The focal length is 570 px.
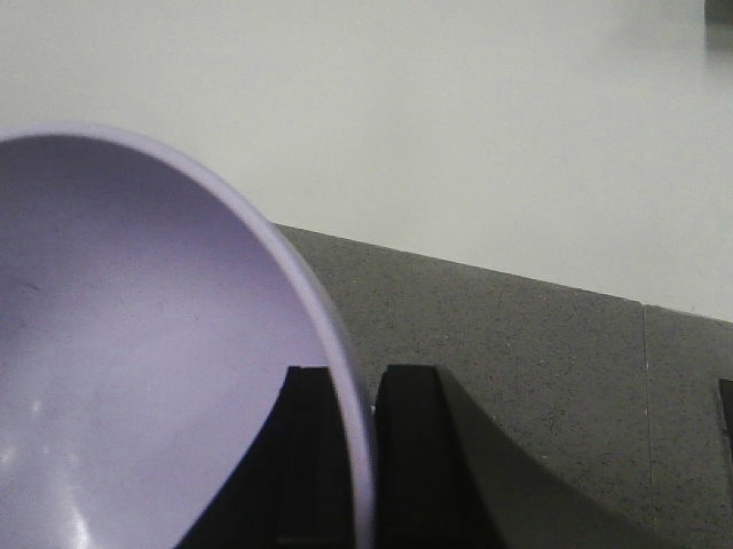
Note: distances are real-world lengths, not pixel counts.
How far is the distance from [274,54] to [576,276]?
0.424 meters

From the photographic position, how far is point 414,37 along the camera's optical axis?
580 millimetres

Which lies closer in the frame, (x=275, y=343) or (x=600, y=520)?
(x=600, y=520)

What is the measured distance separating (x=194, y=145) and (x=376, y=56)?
28.9cm

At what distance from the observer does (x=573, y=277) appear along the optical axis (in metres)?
0.641

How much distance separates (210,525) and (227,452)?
0.082 meters

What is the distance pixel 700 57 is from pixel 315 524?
56.0 cm

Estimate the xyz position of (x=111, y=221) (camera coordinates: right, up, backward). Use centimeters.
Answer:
(-6.1, 0.8, -13.5)

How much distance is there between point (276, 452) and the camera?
0.275 feet

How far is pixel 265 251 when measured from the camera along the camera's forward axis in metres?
0.128

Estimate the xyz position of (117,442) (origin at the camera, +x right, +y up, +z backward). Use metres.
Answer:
(-0.068, -0.051, -0.154)

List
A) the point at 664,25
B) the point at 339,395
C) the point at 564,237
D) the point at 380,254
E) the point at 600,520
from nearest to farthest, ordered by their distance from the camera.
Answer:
the point at 600,520
the point at 339,395
the point at 664,25
the point at 564,237
the point at 380,254

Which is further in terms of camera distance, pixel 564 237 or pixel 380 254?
pixel 380 254

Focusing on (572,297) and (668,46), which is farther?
(572,297)

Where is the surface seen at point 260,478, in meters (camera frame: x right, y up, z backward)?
(-0.015, -0.031, -0.078)

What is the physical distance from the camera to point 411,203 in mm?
672

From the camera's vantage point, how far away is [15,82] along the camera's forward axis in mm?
809

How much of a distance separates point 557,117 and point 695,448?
12.64 inches

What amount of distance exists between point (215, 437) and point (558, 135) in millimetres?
513

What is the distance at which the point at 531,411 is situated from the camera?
483 mm

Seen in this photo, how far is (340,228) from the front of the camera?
28.65 inches

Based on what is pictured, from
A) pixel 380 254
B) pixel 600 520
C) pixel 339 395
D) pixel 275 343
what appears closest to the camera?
pixel 600 520

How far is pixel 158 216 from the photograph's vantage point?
5.18 inches
